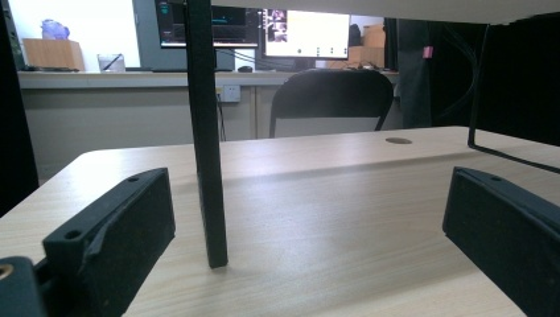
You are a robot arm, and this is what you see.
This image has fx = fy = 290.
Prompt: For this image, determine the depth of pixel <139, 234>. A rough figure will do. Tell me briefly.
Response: Along the camera's viewing axis, pixel <139, 234> is 7 cm out.

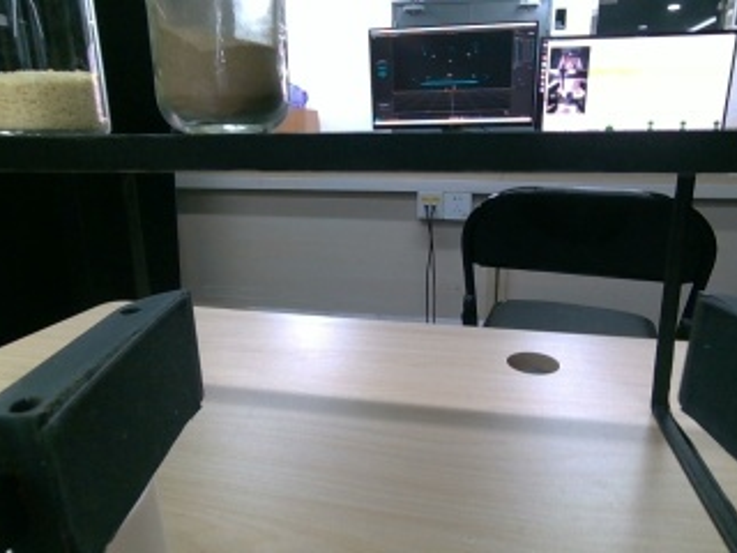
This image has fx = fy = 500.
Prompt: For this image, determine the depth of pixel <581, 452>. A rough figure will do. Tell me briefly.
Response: Along the camera's viewing axis, pixel <581, 452> is 34 cm out.

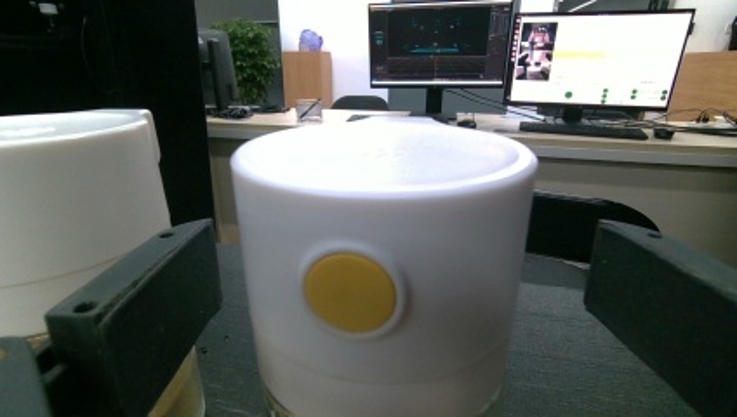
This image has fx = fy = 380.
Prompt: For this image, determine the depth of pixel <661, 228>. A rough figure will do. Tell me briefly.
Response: Along the camera's viewing axis, pixel <661, 228> is 132 cm out.

